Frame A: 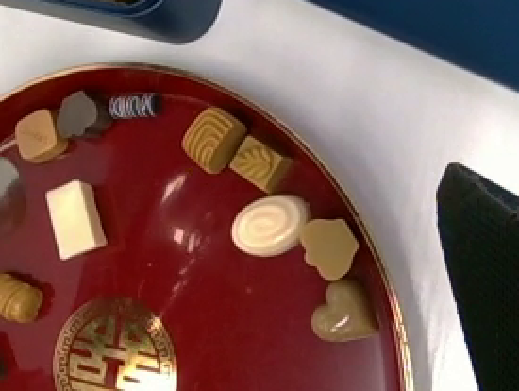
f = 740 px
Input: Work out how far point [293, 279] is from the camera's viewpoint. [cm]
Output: around 34.9 centimeters
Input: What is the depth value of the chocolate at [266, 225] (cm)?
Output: around 34.3 centimeters
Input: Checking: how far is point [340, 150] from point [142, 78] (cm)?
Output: around 10.4 centimeters
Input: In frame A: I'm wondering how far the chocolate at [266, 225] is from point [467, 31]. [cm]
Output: around 12.7 centimeters
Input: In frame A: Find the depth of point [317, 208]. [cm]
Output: around 34.6 centimeters
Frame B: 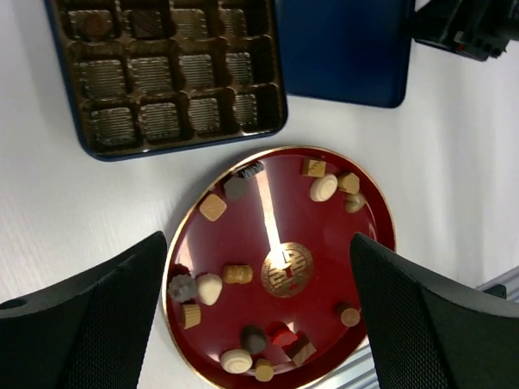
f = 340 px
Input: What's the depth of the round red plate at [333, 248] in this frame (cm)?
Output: around 43.3 centimeters
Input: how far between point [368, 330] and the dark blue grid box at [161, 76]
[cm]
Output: around 29.2 centimeters
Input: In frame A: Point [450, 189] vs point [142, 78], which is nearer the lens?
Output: point [450, 189]
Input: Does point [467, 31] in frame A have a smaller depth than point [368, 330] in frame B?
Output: nope
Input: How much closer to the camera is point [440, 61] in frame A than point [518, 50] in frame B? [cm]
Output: 19.0 centimeters
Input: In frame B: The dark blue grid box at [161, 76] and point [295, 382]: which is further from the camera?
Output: point [295, 382]
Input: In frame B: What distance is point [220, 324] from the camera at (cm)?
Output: around 38.6 centimeters
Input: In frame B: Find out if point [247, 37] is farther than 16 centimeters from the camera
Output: yep
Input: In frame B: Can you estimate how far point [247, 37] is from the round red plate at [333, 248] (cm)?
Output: around 26.8 centimeters
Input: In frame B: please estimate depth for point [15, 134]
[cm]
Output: around 29.0 centimeters
